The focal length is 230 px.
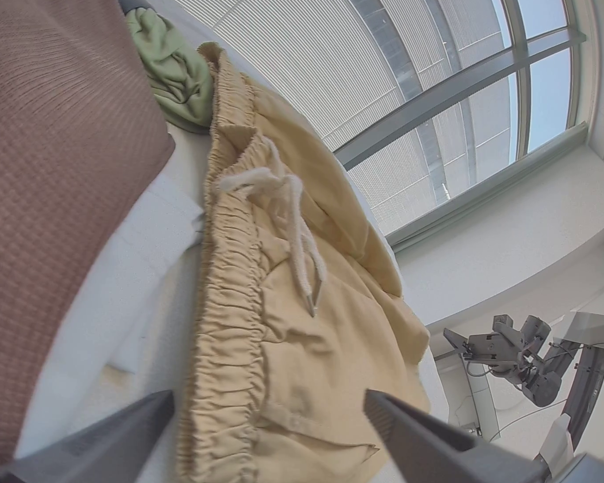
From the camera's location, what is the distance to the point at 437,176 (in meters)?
1.715

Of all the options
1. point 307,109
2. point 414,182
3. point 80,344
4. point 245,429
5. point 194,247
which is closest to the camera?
point 80,344

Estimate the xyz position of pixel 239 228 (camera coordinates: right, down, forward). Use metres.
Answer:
(-0.031, -0.007, 0.112)

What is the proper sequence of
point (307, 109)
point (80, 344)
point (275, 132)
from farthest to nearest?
1. point (307, 109)
2. point (275, 132)
3. point (80, 344)

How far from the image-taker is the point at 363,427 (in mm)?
120

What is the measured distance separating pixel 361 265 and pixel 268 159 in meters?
0.213

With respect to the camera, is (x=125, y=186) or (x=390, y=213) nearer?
(x=125, y=186)

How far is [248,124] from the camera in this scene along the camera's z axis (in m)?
0.158

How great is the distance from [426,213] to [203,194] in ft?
7.104

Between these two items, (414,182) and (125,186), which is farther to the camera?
(414,182)

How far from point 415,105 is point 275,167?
1556mm

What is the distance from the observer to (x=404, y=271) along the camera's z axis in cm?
200.5

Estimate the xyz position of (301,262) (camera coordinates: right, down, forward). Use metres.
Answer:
(0.000, 0.013, 0.140)

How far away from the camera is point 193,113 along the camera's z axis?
0.146 m

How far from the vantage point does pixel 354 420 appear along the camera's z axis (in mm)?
116

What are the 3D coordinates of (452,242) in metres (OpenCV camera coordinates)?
(1.326, -0.033, 1.875)

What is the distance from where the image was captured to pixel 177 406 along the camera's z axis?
6.0 cm

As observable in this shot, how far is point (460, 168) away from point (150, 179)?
2.178 m

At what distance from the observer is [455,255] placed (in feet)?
6.000

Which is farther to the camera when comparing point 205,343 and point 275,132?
point 275,132

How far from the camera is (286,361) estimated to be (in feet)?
0.305

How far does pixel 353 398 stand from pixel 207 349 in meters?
0.119

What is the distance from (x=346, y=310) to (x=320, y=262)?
0.071m
